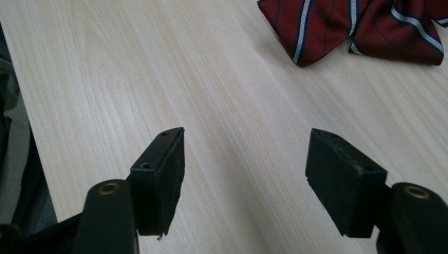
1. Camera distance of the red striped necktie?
~168 millimetres.
